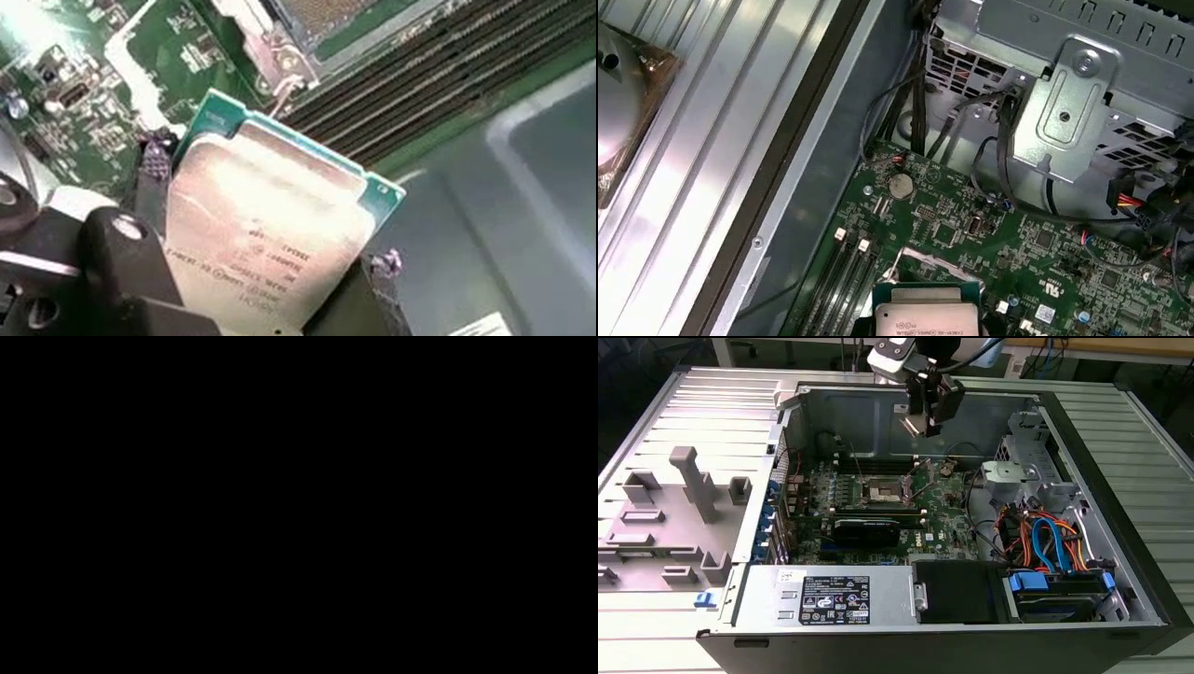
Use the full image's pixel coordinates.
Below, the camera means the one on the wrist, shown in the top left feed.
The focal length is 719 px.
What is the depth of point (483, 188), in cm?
26.2
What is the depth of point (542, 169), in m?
0.254
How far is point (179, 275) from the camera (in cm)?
15.3
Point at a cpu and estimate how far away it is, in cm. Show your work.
Location: (270, 226)
Edge pixels: (168, 189), (339, 280)
Span in the image = sqrt((339 - 168)^2 + (280 - 189)^2) = 194 px
Real span ≈ 4.2 cm
Distance from the camera = focal length * real span / span in the image = 719 * 4.2 / 194 = 15.6 cm
